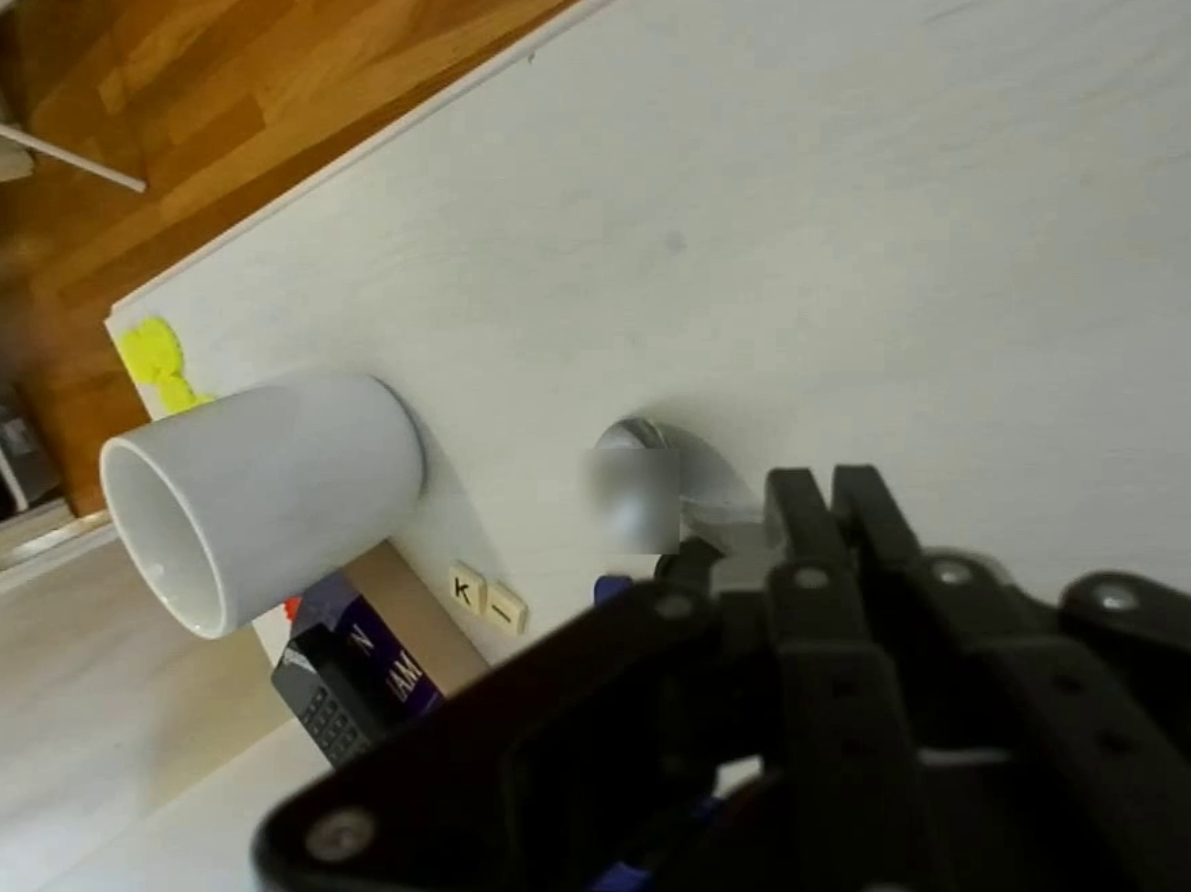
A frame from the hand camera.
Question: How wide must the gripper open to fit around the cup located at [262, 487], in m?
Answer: It measures about 0.077 meters.

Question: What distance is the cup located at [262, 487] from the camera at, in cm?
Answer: Its depth is about 34.5 centimeters.

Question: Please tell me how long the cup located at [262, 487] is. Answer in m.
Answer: Somewhere around 0.115 meters.

